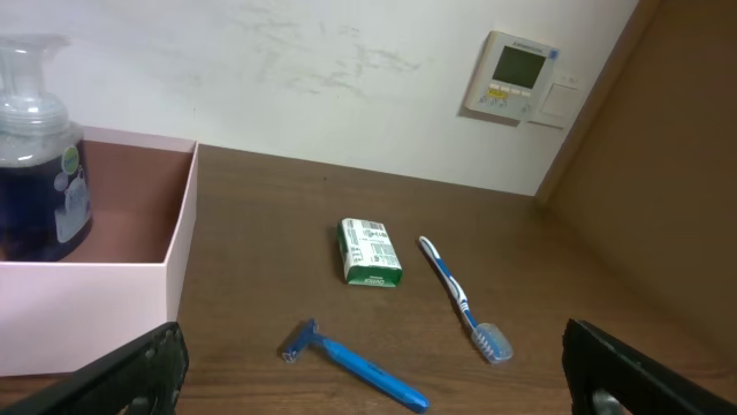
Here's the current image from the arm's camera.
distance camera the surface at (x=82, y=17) around 47.1 centimetres
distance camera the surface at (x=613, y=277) around 55.5 centimetres
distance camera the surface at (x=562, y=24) around 60.2 centimetres
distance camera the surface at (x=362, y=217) around 51.2 centimetres
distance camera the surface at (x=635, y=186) around 59.5 centimetres
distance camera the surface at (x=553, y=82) around 64.6 centimetres
